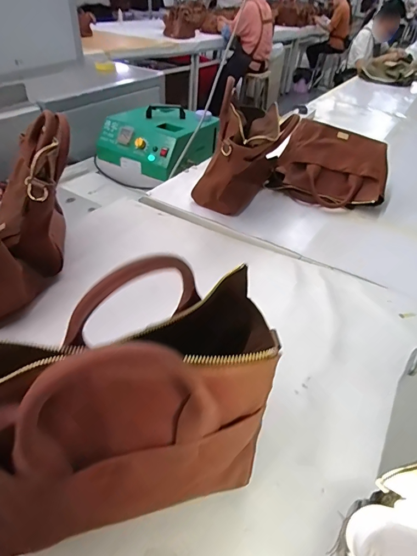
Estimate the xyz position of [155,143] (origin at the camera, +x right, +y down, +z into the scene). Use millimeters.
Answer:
(-169, -431, 1141)

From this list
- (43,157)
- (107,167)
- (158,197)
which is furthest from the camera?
(107,167)

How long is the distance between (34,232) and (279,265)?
42.8 centimetres

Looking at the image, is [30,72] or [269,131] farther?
[30,72]

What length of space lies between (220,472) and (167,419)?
4.04 inches

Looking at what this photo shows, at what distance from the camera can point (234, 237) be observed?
73.6 cm

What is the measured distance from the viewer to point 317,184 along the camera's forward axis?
3.017ft

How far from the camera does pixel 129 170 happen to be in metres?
1.189

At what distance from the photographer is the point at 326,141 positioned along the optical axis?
929 mm

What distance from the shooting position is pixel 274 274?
2.186 ft

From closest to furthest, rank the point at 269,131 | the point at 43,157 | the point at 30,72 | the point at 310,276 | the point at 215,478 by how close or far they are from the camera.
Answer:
the point at 215,478 < the point at 43,157 < the point at 310,276 < the point at 269,131 < the point at 30,72

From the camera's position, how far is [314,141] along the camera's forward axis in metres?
0.923

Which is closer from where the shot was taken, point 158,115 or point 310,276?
point 310,276

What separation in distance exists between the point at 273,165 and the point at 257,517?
2.595 feet

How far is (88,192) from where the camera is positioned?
1159 millimetres

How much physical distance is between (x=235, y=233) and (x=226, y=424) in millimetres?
506

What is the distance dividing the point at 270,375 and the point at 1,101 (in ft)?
3.928

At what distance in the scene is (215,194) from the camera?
77.2 cm

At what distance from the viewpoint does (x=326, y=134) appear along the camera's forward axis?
3.069 ft

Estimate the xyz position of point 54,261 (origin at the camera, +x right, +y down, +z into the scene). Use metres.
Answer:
(-0.254, -0.027, 0.590)

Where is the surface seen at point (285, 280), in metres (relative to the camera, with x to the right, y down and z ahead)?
(0.142, 0.005, 0.663)

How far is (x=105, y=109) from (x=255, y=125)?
732mm

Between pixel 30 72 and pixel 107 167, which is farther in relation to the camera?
pixel 30 72
